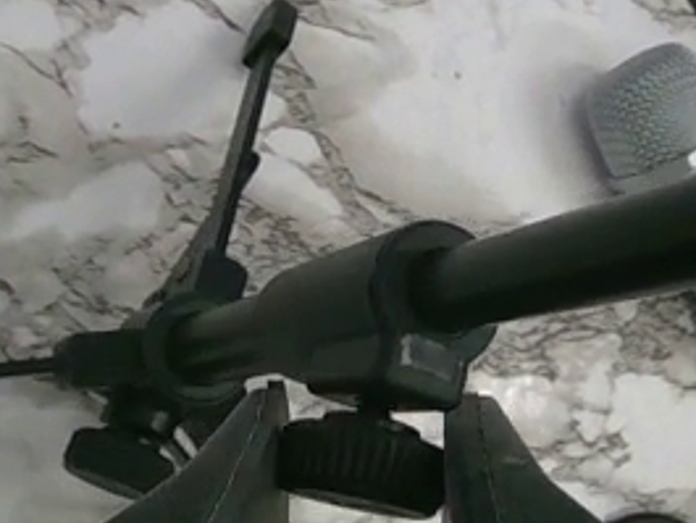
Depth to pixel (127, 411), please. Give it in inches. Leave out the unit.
8.2

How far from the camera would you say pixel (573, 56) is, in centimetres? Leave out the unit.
36.1

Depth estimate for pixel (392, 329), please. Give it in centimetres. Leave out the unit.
12.5

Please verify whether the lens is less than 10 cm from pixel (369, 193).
no

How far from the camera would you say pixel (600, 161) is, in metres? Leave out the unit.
0.360

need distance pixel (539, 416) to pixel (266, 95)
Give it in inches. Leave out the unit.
5.2

